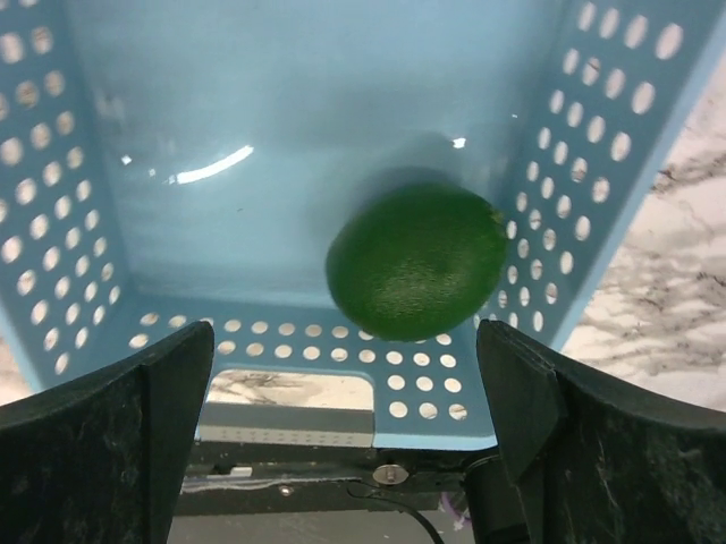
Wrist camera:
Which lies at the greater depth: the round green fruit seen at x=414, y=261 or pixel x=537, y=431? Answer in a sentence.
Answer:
Between the round green fruit seen at x=414, y=261 and pixel x=537, y=431, the one lying at greater depth is the round green fruit seen at x=414, y=261.
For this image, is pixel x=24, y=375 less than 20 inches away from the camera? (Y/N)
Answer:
Y
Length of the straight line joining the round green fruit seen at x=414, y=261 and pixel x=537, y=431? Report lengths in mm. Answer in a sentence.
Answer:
The straight-line distance between the round green fruit seen at x=414, y=261 and pixel x=537, y=431 is 94 millimetres.
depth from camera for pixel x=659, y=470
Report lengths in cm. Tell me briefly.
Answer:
Pixel x=659, y=470 sits 6.0 centimetres from the camera.
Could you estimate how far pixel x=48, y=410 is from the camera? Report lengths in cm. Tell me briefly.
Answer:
The distance from the camera to pixel x=48, y=410 is 7.7 centimetres.
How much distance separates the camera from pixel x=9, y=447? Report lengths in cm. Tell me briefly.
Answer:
The camera is separated from pixel x=9, y=447 by 6.2 centimetres.
